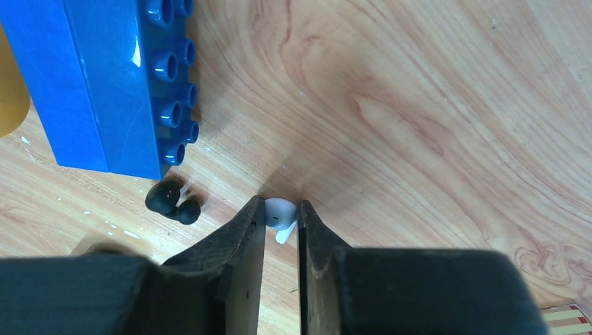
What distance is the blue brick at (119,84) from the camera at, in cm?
9
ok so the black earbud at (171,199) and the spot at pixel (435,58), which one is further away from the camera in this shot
black earbud at (171,199)
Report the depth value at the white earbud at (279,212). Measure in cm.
15
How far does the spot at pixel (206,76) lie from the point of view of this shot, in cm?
12
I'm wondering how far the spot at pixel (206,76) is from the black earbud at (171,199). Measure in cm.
6
